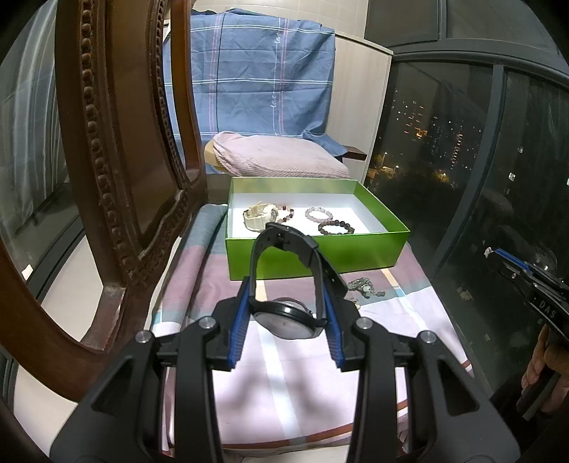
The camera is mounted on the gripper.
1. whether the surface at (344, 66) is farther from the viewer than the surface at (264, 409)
Yes
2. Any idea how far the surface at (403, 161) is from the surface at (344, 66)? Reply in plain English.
616mm
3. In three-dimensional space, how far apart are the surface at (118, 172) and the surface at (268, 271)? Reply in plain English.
Straight line: 219mm.
